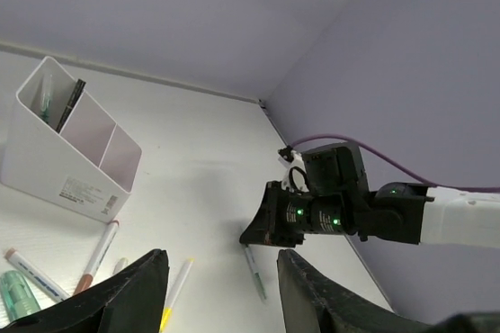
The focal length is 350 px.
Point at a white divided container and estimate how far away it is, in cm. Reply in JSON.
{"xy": [82, 170], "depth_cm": 40.2}
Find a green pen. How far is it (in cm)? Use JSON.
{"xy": [18, 297], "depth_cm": 35.3}
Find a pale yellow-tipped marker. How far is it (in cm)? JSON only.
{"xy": [175, 288], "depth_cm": 47.7}
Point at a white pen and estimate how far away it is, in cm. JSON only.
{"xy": [13, 256], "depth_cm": 37.7}
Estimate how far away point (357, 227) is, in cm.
44.2
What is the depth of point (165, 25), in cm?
68.9
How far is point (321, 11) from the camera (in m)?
0.84
